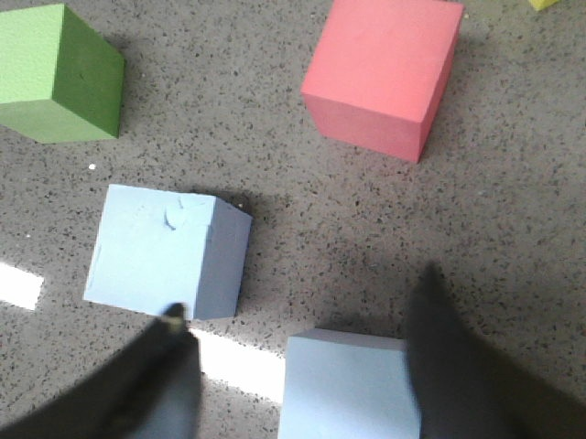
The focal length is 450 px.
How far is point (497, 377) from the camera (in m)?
0.076
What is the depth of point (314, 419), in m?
0.182
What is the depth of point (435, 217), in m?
0.252
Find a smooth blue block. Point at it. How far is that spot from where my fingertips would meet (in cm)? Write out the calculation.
Where the fingertips would meet: at (301, 332), depth ≈ 11.7 cm
Smooth blue block: at (169, 247), depth ≈ 21.8 cm
Forward = object depth - fingertip depth = 21.8 - 11.7 = 10.1 cm
Right of the fingertips ≈ -6.1 cm
Down from the fingertips ≈ -1.3 cm
Distance = √(forward² + right² + down²) = √(10.1² + (-6.1)² + (-1.3)²) = 11.9 cm
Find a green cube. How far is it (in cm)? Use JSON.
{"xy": [61, 73], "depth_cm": 25.6}
